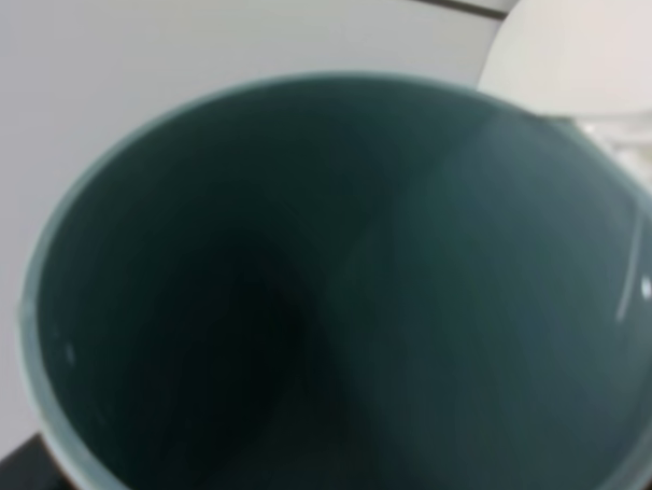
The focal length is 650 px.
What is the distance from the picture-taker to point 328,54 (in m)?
0.334

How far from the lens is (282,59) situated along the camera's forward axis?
326 mm

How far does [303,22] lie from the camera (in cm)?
33.2

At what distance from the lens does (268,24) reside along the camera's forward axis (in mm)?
326
